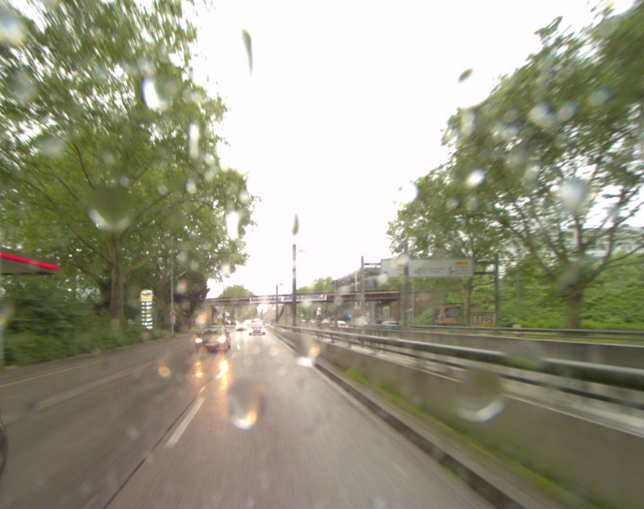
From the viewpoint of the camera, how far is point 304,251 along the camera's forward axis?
91.0ft

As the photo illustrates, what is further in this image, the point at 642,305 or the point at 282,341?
the point at 642,305

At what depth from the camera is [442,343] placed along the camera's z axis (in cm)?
2279

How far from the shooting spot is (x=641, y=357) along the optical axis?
11.7 meters

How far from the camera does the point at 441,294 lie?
54.0 m

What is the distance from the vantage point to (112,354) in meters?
17.1

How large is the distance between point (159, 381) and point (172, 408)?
4058mm

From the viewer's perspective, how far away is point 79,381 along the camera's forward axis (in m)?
9.51

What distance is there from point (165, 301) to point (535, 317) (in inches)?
1881

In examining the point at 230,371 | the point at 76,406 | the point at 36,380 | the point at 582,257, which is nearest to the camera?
the point at 76,406

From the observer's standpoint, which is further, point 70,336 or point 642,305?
point 642,305

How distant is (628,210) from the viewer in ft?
126

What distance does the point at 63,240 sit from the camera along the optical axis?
105ft

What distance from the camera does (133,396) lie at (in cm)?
825

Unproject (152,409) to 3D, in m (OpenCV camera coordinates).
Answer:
(-3.32, 2.99, 6.90)

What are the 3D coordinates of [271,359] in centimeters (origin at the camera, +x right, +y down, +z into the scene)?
(-216, 433, 1574)

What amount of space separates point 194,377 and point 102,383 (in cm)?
277

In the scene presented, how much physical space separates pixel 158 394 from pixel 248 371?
14.0 ft

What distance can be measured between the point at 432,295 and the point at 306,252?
43.3m

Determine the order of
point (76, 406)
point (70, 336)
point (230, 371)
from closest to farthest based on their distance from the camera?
1. point (76, 406)
2. point (230, 371)
3. point (70, 336)

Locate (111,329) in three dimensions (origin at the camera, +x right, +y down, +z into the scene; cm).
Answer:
(-1357, 461, 2300)

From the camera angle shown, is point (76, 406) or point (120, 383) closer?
point (76, 406)

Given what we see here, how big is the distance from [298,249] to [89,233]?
53.8 feet
